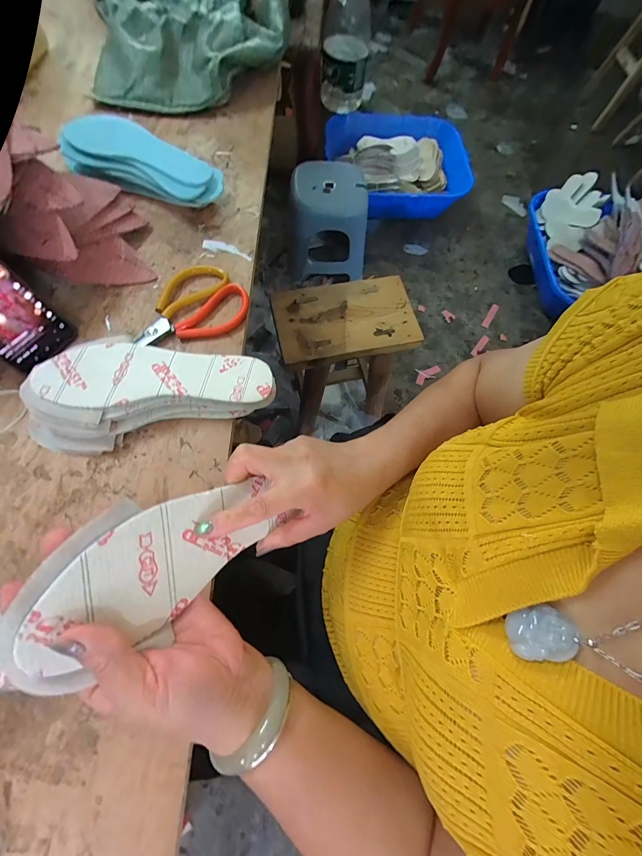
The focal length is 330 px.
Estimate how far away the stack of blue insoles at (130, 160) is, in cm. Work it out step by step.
Opposite edges: (60, 131), (223, 189)
Real size ≈ 25.0 cm
Size in the image = √((223 - 60)² + (189 - 131)²) = 173 px
Depth = focal length · real size / size in the image = 330 · 25.0 / 173 = 47.7 cm
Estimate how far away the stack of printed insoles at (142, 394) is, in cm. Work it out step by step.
Opposite edges: (27, 423), (265, 363)
Real size ≈ 26.4 cm
Size in the image = √((265 - 27)² + (423 - 363)²) = 245 px
Depth = focal length · real size / size in the image = 330 · 26.4 / 245 = 35.6 cm
